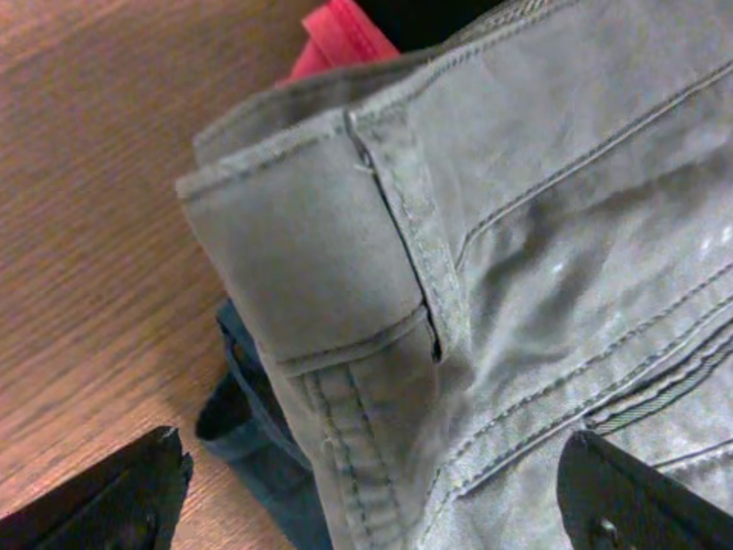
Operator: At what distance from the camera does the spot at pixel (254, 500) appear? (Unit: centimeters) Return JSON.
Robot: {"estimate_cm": 16.1}
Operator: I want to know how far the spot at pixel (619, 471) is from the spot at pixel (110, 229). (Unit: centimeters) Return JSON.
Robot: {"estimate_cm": 15.0}
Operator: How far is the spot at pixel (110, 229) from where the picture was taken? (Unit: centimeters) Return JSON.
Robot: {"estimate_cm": 15.5}
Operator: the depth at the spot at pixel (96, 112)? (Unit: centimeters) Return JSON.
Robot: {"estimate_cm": 15.5}
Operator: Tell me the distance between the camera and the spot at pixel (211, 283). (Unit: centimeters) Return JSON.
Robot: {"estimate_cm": 16.1}
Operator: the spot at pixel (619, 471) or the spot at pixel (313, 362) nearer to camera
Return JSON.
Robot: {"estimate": "spot at pixel (619, 471)"}
